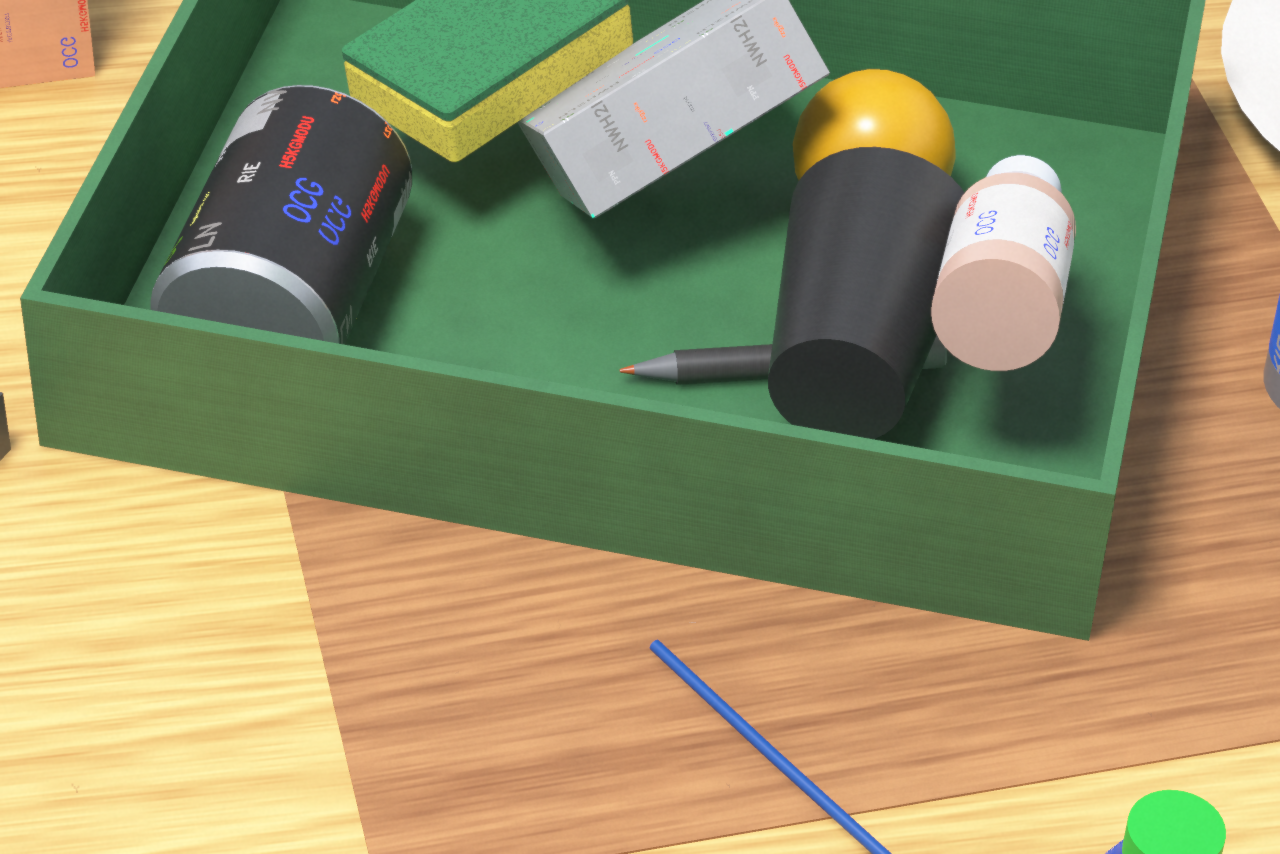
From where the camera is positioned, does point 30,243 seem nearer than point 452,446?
No

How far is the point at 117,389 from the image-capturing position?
4.124 ft

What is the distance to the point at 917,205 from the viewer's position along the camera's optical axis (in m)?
1.290

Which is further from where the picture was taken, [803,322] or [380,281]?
[380,281]

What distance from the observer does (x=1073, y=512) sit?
1.189 metres

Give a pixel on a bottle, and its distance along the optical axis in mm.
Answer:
(1005, 267), 1223 mm

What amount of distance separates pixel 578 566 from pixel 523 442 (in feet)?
0.179

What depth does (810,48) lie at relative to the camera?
51.83 inches

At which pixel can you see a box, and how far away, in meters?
(671, 98), 1.311 meters

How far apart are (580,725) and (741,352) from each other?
0.616 ft

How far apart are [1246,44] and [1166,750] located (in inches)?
15.34

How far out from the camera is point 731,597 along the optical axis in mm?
1241

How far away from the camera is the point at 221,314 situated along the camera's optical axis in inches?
50.07

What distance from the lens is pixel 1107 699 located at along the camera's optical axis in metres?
1.211

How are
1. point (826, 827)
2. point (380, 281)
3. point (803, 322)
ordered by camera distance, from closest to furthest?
point (826, 827)
point (803, 322)
point (380, 281)

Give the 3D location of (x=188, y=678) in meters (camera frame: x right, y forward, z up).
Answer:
(-0.160, 1.207, -0.089)

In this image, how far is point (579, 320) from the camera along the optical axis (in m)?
1.343

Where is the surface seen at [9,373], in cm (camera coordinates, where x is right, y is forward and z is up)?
(-24.4, 131.8, 2.1)

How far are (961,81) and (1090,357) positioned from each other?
0.542 ft
